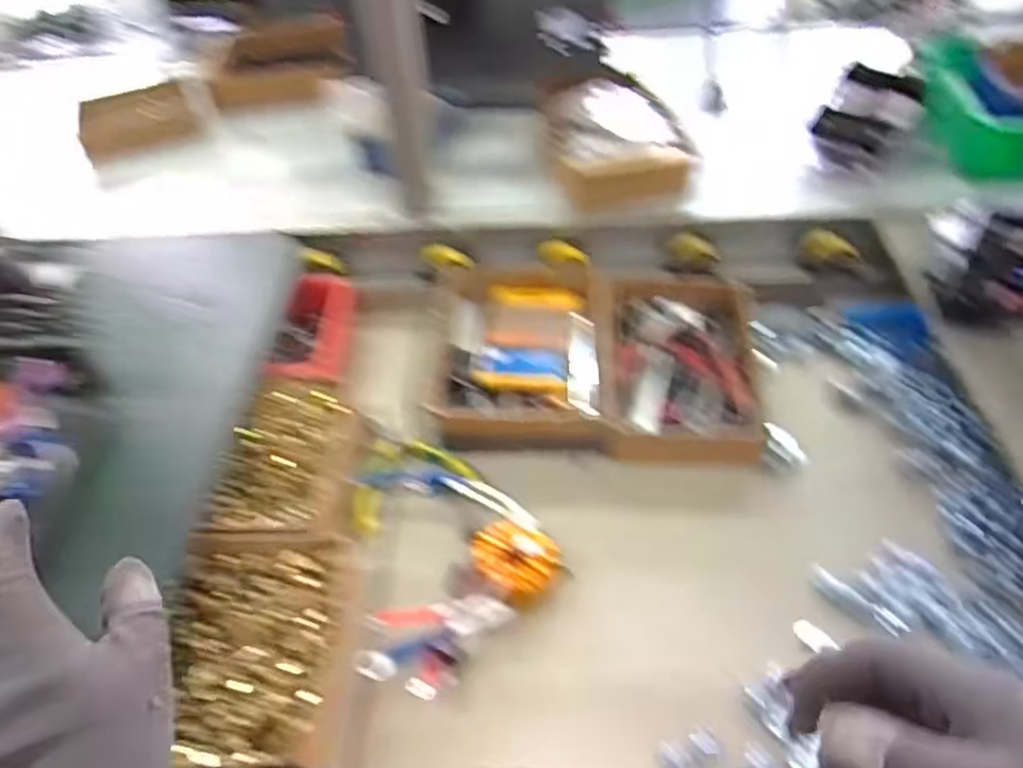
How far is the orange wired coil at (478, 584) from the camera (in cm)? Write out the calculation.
Edge pixels: (423, 442), (425, 701)
True size ≈ 21.0 cm
Size in pixels = √((425 − 423)² + (701 − 442)²) = 259 px
Focal length ≈ 720 px
Depth = focal length × true size / size in pixels = 720 × 21.0 / 259 = 58.4 cm
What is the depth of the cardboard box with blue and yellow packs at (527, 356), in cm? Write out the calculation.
Edge pixels: (516, 268), (516, 449)
True size ≈ 18.3 cm
Size in pixels = 449 − 268 = 181 px
Depth = focal length × true size / size in pixels = 720 × 18.3 / 181 = 72.8 cm
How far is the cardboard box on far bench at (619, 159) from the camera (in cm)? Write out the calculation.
Edge pixels: (544, 148), (695, 149)
True size ≈ 17.7 cm
Size in pixels = √((695 − 544)² + (149 − 148)²) = 151 px
Depth = focal length × true size / size in pixels = 720 × 17.7 / 151 = 84.4 cm
